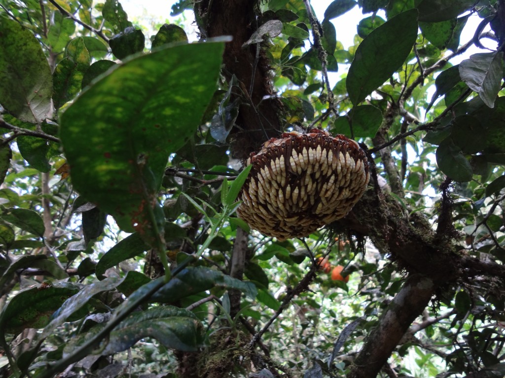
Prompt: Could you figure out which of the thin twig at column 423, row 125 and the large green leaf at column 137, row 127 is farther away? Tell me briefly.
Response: The thin twig, by depth.

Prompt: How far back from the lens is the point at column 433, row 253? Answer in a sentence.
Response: That's 494 millimeters.

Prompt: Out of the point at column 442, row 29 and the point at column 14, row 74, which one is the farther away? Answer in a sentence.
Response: The point at column 442, row 29 lies farther out.

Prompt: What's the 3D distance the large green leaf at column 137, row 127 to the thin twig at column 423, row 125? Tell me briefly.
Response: Around 266 millimeters.

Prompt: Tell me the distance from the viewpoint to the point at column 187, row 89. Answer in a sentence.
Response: The camera is 214 millimeters from the point at column 187, row 89.

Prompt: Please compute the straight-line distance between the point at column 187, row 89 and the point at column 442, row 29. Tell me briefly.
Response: About 345 millimeters, straight-line.

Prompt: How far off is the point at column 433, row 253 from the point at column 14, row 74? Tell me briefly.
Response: Just about 439 millimeters.

